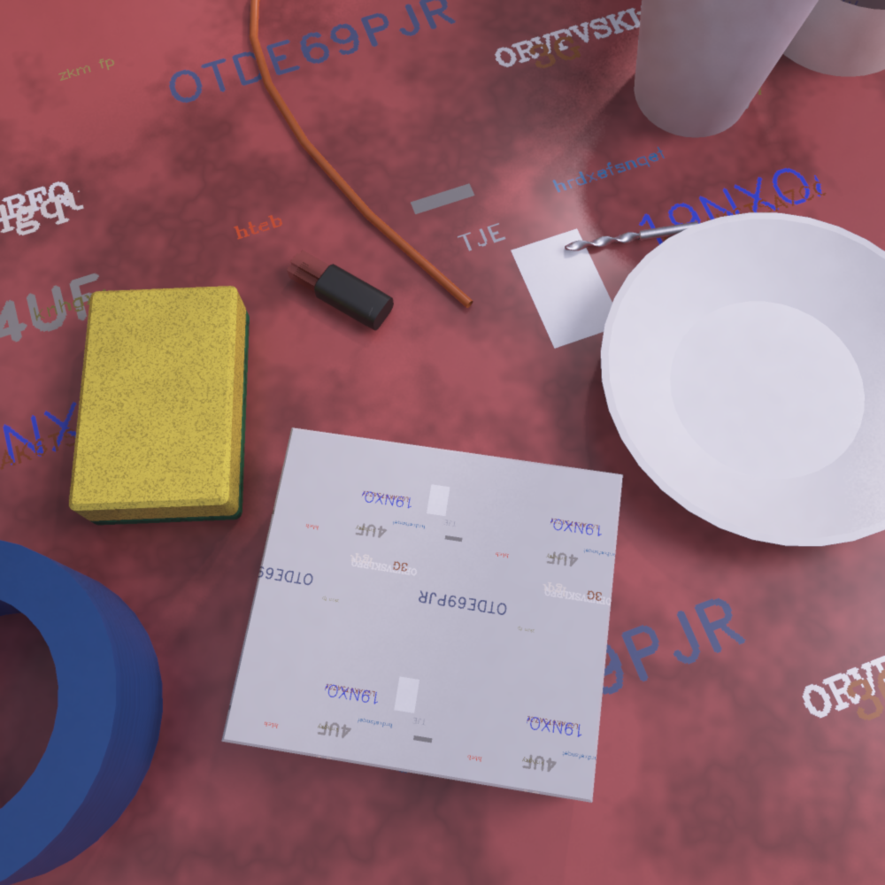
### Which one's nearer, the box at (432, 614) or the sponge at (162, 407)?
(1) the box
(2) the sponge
1

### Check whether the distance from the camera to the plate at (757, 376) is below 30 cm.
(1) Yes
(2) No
2

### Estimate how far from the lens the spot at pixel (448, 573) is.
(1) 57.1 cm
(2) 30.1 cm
2

